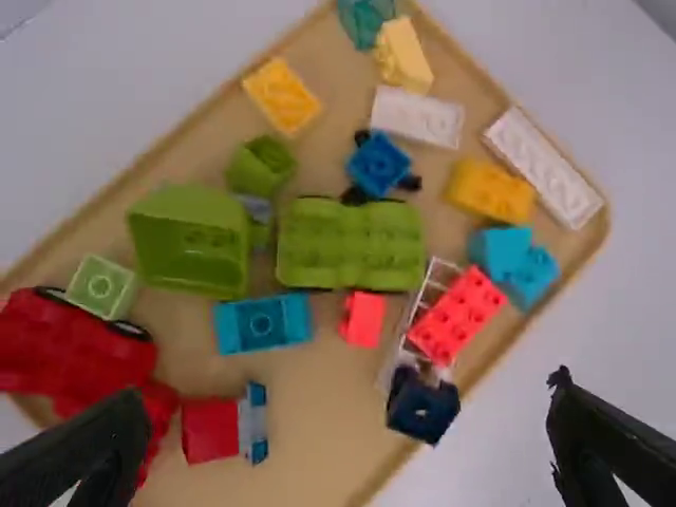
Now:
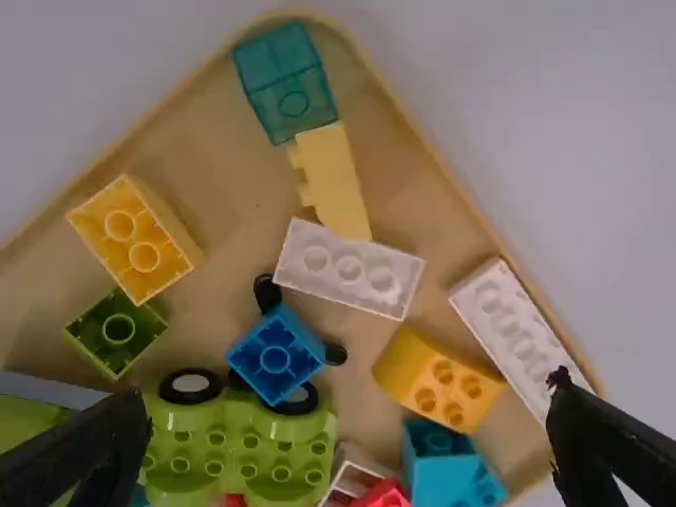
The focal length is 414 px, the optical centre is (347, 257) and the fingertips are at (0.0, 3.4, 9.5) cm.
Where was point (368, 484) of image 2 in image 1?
[451, 278]
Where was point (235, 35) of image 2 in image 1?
out of view
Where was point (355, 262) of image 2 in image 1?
[421, 112]
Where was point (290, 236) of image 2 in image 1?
[378, 95]
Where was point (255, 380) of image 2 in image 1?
[367, 180]
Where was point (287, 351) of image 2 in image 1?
[388, 156]
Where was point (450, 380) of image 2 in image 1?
[497, 185]
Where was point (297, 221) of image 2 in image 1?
[381, 87]
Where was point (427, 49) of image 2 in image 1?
out of view
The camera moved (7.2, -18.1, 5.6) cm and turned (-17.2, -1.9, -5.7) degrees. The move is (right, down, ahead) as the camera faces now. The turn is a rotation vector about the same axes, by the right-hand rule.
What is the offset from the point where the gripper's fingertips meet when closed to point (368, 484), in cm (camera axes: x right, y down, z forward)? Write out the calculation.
Same point in image 1: (451, 278)
Lens distortion: small
Corrected for the turn = (451, 278) rotated by (17.2, 1.9, 5.7) degrees = (472, 163)
Disparity in y = 163 − 484 = -321 px
Pixels from centre = 163 − 257 = -94 px
Depth = (focal length × move down − pixels from centre × move ahead) ÷ disparity = (414 × (-18.1) − (-94) × 5.6) ÷ (-321) = (-7493.4 − (-526.4)) ÷ (-321) = -6967 ÷ (-321) = 21.7 cm
Right of the camera = (x − centre x) × depth ÷ focal length = (368 − 347) × 21.7 ÷ 414 = 1.1 cm
Down from the camera = (y − centre y) × depth ÷ focal length = (484 − 257) × 21.7 ÷ 414 = 11.9 cm
Offset = (right, down, depth) − fingertips = (1.1, 11.9, 21.7) − (0.0, 3.4, 9.5) = (1.1, 8.5, 12.2) cm
Between the fingers? no
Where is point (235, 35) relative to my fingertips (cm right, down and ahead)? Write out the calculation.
Same point in image 1: out of view, so can't triangulate
Depth by eye ≈ 17.6 cm
Right of the camera ≈ -4.8 cm
Down from the camera ≈ -9.6 cm
Offset = (right, down, depth) − fingertips = (-4.8, -9.6, 17.6) − (0.0, 3.4, 9.5) = (-4.8, -13.0, 8.1) cm
Between the fingers? no
